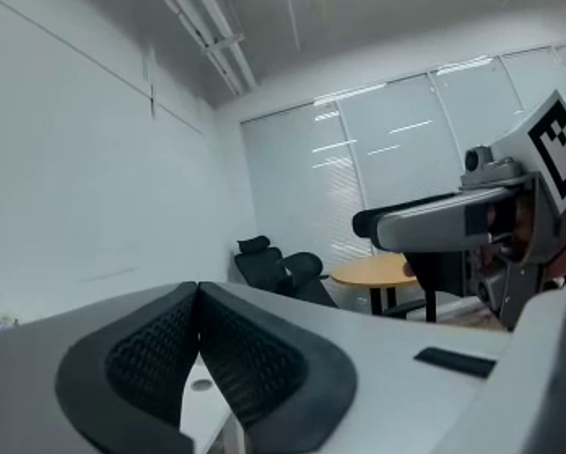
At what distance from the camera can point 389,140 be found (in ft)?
7.706

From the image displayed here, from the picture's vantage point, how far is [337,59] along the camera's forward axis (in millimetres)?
2287

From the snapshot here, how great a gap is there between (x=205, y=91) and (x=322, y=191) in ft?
5.300

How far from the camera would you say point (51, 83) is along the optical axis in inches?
21.00

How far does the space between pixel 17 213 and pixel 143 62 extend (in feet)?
4.204

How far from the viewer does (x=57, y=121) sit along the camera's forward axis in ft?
1.932

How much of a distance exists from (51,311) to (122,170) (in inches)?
27.71

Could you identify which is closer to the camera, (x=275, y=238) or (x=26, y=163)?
(x=26, y=163)

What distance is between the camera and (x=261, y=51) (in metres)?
2.323

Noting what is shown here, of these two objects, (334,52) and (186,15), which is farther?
(334,52)

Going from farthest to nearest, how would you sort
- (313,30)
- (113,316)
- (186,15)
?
1. (313,30)
2. (186,15)
3. (113,316)

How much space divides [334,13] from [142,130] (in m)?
2.543

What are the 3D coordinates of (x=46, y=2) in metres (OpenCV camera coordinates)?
(-0.927, -0.911, 0.410)

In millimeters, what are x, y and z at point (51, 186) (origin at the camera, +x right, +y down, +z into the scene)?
(-772, -97, 585)

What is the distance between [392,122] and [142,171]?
91.04 inches

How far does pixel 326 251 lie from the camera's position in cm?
253.1

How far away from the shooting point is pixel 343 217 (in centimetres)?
248.3

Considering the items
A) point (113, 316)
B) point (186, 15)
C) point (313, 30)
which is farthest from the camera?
point (313, 30)

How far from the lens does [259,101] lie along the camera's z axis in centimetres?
241.7

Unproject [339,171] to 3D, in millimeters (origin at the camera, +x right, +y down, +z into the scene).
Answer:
(560, -519, 2444)

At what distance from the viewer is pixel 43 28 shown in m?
0.435

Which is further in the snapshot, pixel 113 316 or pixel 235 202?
pixel 235 202

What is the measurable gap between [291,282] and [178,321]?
3.765 ft
